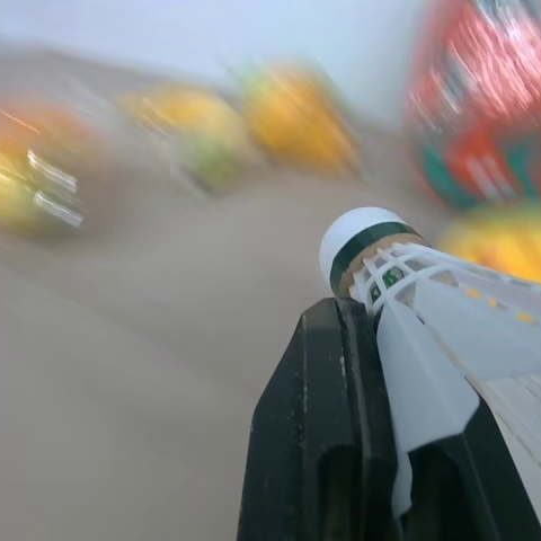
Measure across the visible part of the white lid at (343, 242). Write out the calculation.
Physical size ~ 2.3 cm
Endpoints: (319, 262), (385, 210)
Size in pixels = sqrt((385 - 319)**2 + (262 - 210)**2) = 84 px
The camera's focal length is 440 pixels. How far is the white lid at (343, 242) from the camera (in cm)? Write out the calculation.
Distance from the camera = focal length * physical size / size in pixels = 440 * 2.3 / 84 = 12.0 cm
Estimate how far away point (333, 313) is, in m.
0.08
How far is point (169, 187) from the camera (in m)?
0.31
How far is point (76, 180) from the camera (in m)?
0.26
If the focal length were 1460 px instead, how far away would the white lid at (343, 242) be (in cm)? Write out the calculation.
Distance from the camera = focal length * physical size / size in pixels = 1460 * 2.3 / 84 = 40.0 cm
